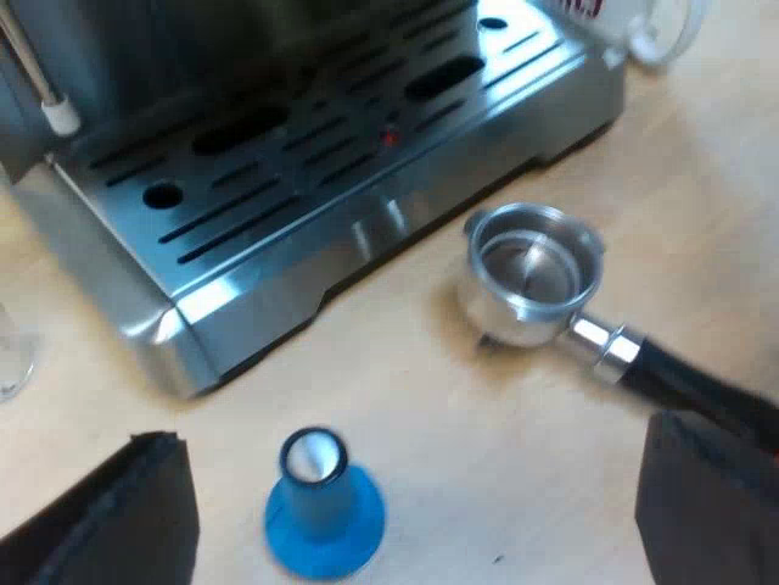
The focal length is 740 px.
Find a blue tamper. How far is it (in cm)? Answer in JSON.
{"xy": [321, 505], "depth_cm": 26.4}
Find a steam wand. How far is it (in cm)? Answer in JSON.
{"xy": [37, 85], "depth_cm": 32.3}
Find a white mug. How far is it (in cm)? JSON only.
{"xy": [645, 31], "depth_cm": 49.8}
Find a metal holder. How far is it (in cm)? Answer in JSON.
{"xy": [532, 269], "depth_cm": 34.3}
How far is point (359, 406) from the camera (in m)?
0.349
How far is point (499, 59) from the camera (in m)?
0.418
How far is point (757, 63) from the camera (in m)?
0.515
